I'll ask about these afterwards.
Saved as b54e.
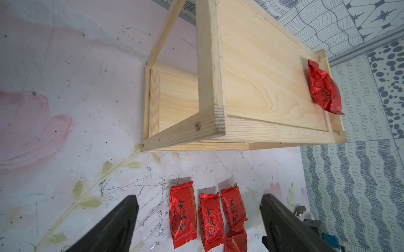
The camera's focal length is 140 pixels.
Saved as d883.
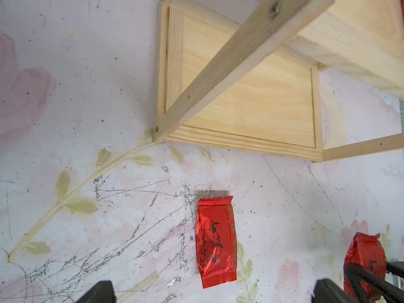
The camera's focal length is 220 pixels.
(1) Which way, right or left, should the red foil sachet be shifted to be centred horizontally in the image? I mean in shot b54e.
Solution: Left
